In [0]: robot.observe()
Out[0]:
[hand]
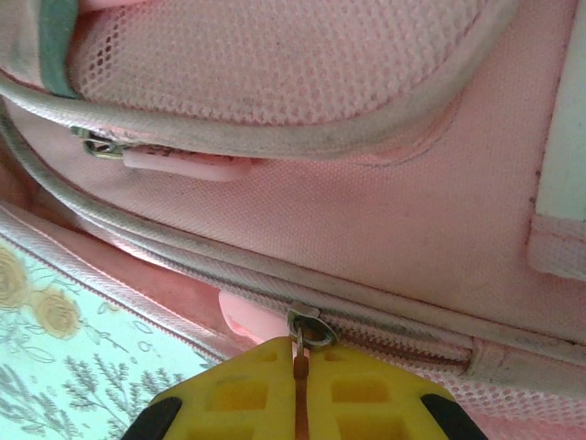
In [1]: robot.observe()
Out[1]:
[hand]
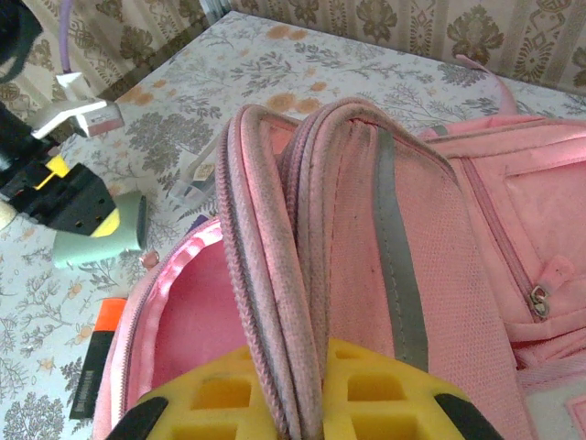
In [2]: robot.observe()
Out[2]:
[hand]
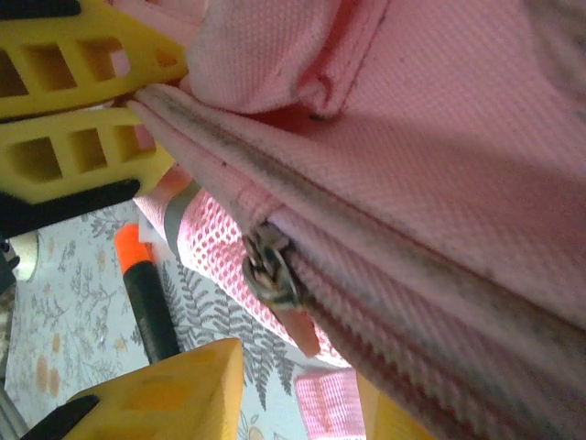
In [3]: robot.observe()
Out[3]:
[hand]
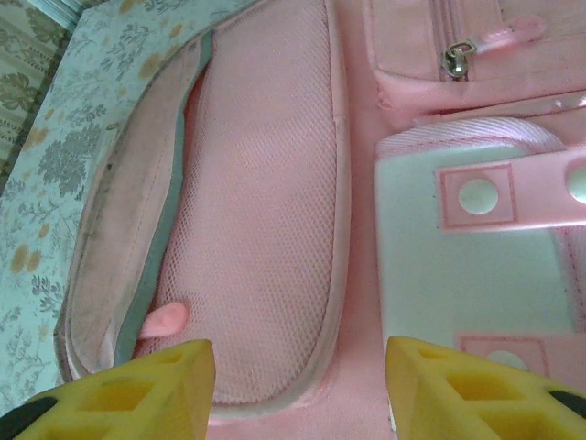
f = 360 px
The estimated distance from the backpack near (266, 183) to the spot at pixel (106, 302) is 10 cm.
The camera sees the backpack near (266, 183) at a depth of 16 cm.
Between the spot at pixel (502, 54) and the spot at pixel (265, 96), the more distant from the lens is the spot at pixel (265, 96).
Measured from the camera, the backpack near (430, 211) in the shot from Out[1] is 20 cm away.
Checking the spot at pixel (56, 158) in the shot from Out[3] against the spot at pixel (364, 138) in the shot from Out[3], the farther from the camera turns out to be the spot at pixel (56, 158) in the shot from Out[3].
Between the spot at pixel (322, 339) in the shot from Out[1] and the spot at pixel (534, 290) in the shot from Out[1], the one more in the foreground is the spot at pixel (322, 339) in the shot from Out[1].
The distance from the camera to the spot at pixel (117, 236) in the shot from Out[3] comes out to 19 cm.
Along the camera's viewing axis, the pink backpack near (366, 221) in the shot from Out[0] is 8 cm out.
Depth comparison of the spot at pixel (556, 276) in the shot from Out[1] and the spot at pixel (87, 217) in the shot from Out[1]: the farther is the spot at pixel (87, 217) in the shot from Out[1].
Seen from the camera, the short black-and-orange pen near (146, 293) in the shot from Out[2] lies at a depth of 23 cm.
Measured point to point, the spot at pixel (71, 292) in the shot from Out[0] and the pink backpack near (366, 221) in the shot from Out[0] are 18 cm apart.
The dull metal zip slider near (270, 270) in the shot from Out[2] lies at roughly 7 cm from the camera.
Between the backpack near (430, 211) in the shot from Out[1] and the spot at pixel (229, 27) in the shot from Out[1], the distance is 58 cm.
